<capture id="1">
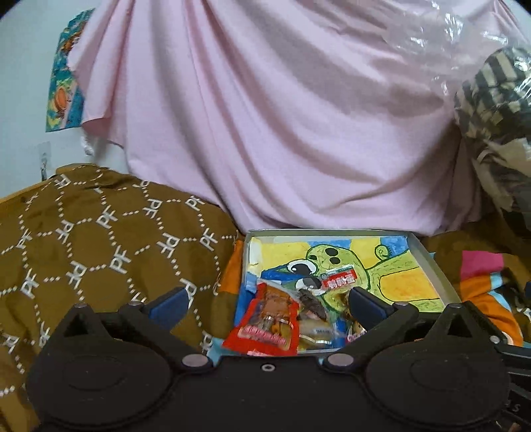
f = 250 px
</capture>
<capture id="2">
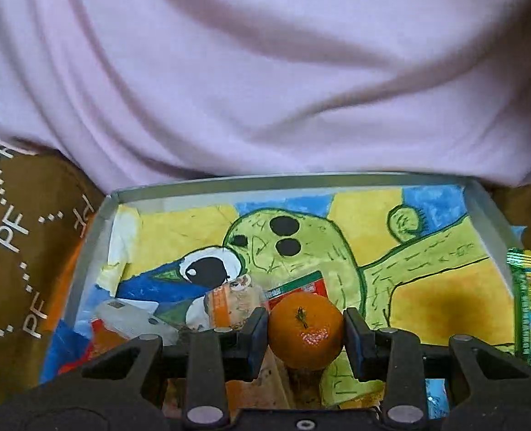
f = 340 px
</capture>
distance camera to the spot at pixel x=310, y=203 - 30.6 centimeters
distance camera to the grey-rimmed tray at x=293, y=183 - 30.5 centimeters
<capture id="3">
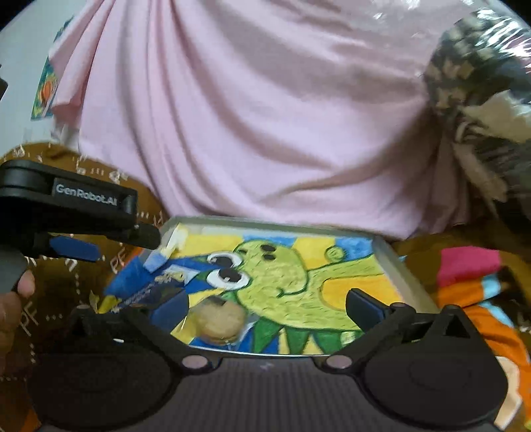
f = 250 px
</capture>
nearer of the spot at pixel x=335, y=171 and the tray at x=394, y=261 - the tray at x=394, y=261
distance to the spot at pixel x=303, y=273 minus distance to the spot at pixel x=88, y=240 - 9.0 centimeters
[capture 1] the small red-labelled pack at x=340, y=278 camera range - 38.6 centimeters
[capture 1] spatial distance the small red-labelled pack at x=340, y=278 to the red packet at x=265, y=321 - 16.0 centimeters
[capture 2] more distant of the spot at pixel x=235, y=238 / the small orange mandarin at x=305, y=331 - the spot at pixel x=235, y=238
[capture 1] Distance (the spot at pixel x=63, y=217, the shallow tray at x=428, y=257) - 63.5 centimeters
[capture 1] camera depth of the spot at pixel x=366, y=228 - 48.8 centimeters
